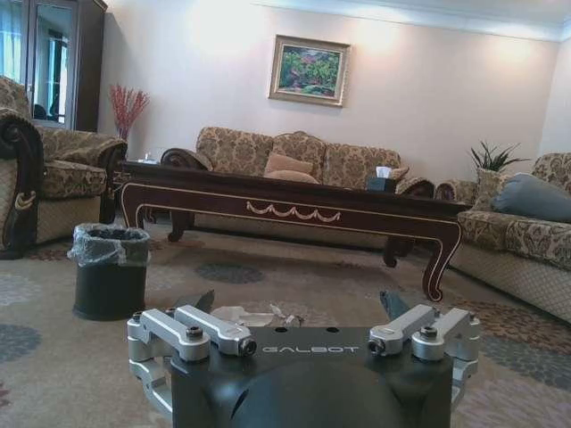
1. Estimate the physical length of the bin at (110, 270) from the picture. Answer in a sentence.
That's around 0.35 meters.
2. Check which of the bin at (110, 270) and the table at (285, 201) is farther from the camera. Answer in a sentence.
The table, it's more distant.
